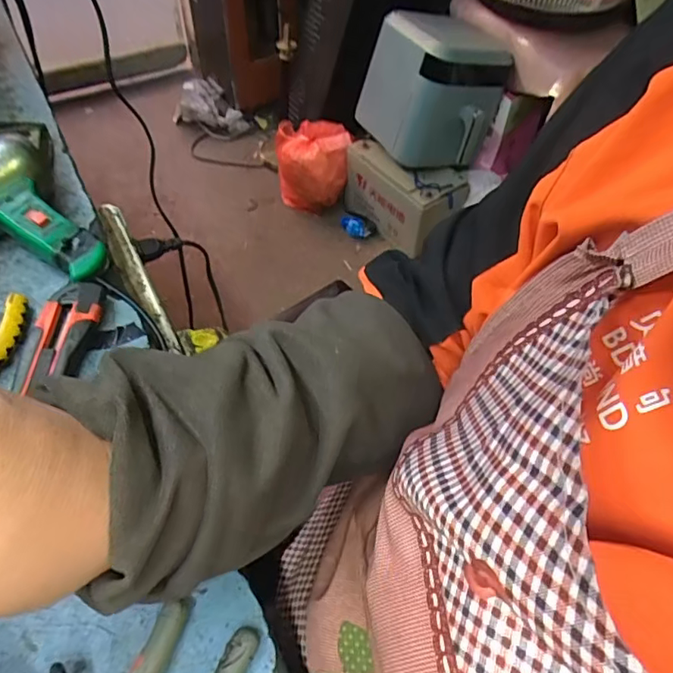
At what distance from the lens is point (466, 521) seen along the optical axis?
0.162 metres

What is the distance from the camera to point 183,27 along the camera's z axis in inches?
85.24

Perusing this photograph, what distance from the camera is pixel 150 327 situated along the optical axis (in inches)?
16.45

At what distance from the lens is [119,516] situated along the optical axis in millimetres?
192

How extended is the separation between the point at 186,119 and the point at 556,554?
219.6cm

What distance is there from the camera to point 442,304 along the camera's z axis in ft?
1.008

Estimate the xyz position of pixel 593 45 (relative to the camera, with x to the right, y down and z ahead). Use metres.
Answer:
(0.734, -0.832, 1.583)

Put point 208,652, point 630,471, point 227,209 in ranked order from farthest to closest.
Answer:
point 227,209 → point 208,652 → point 630,471

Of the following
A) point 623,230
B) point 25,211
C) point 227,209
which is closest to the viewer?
point 623,230

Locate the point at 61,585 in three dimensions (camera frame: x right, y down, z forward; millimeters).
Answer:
(-94, 85, 190)

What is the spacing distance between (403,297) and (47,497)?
0.700ft

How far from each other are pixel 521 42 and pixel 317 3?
68.2 centimetres

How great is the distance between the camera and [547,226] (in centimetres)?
20.9

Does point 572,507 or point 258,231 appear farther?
point 258,231

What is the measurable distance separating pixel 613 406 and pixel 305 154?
5.205 feet

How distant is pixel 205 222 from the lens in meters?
1.704

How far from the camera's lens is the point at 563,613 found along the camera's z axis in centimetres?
12.7

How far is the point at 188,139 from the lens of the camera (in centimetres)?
201.4

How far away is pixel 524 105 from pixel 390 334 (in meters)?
1.490

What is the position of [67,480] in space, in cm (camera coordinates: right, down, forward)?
(-9.1, 4.9, 18.7)

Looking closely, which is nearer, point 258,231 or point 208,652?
point 208,652

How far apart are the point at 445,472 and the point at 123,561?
116mm

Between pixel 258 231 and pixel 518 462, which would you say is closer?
pixel 518 462
